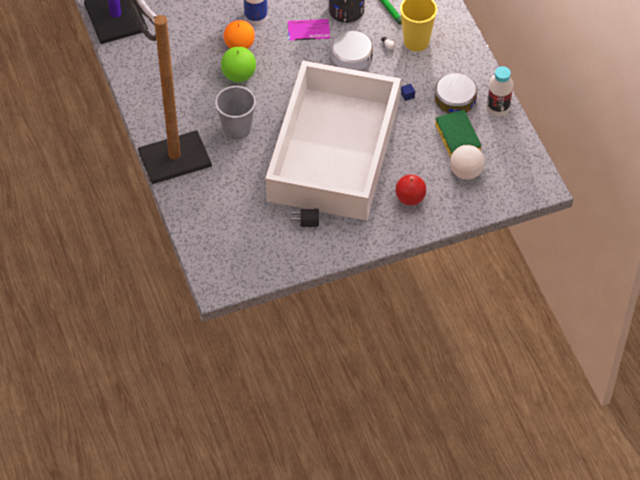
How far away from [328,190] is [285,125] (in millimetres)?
177

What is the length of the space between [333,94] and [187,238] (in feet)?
1.478

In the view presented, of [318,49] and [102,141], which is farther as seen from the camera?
[102,141]

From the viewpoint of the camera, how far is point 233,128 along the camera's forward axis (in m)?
3.649

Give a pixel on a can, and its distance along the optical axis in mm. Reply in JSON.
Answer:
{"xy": [352, 50], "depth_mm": 3774}

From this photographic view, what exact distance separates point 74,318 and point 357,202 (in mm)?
1225

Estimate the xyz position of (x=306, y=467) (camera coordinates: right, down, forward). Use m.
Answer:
(-0.031, 0.527, 4.295)

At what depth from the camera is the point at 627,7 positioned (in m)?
3.553

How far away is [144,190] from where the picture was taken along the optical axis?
4746mm

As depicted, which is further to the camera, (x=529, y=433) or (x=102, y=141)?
(x=102, y=141)

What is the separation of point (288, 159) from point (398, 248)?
0.298m

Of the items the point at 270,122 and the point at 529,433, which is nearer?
the point at 270,122

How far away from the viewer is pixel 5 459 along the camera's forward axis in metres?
4.306

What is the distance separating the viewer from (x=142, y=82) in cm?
377.0

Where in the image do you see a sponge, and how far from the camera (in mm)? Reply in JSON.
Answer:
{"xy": [456, 131], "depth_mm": 3669}

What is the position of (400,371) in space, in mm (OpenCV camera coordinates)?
(193, 315, 4442)

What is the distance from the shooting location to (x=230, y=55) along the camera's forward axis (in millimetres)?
3728

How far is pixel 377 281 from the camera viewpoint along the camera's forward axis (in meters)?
4.589

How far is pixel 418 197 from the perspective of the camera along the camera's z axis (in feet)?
11.681
